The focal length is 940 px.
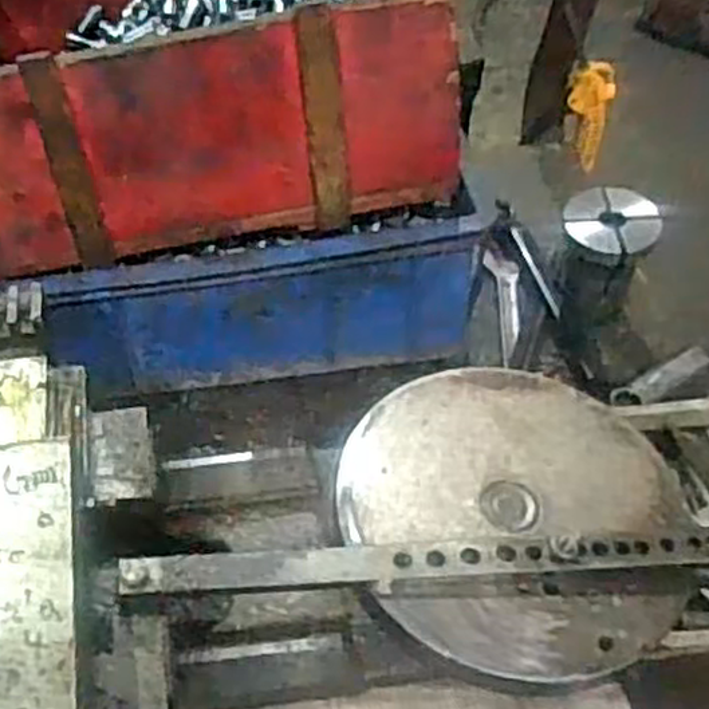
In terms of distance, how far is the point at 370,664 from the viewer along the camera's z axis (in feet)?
1.73

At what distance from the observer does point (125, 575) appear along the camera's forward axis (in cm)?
49.5

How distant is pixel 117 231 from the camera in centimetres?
64.7

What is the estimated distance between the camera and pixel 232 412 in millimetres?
758

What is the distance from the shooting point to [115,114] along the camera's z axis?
0.58m

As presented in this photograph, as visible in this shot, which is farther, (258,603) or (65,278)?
(65,278)

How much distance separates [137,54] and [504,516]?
353mm

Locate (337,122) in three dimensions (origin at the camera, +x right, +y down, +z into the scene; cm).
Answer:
(-1.3, -15.2, 61.7)

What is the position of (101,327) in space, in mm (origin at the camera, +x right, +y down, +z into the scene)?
(-196, -21, 705)

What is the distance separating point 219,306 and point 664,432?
33.4cm

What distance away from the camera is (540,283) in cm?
83.8

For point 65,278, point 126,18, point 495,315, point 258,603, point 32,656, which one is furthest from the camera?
point 495,315

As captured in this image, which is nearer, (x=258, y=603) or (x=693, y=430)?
(x=258, y=603)

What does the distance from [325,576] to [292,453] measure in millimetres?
98

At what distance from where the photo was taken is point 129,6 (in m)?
0.73

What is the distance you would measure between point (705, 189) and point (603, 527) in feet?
6.06

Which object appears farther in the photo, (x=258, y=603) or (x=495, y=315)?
(x=495, y=315)

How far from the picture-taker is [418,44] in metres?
0.59

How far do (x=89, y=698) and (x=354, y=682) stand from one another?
143mm

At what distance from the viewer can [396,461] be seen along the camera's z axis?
566mm

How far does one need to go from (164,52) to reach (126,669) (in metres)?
0.37

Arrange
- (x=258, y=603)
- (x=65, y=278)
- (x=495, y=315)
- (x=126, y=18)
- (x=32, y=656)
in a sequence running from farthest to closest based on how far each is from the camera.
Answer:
(x=495, y=315) → (x=126, y=18) → (x=65, y=278) → (x=258, y=603) → (x=32, y=656)

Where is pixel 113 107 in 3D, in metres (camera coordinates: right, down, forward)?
(-0.155, -0.159, 0.582)
